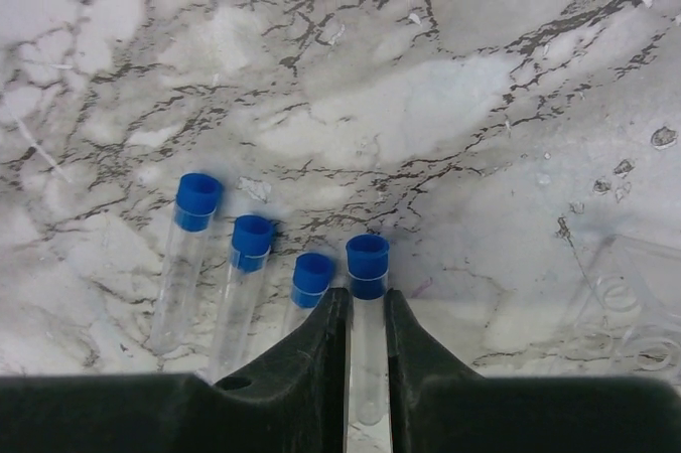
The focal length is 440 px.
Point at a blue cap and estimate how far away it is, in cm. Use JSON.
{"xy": [198, 190], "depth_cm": 13.9}
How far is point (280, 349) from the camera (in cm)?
9.3
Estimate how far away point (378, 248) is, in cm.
14.2
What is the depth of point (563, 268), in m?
0.138
